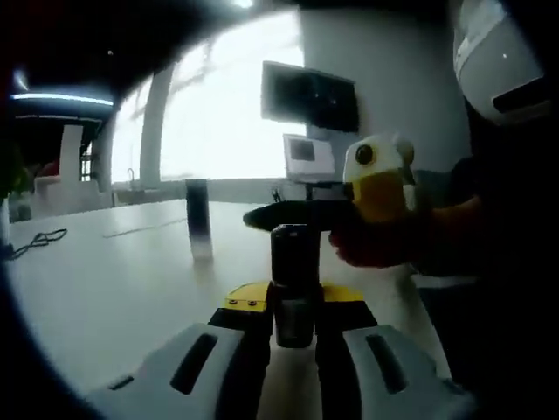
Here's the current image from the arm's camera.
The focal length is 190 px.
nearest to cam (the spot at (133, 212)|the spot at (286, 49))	spot at (133, 212)
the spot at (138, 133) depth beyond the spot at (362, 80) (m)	1.02
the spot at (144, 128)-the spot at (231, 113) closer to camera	spot at (231, 113)
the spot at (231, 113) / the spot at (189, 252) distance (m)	1.48
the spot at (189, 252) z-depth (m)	0.29
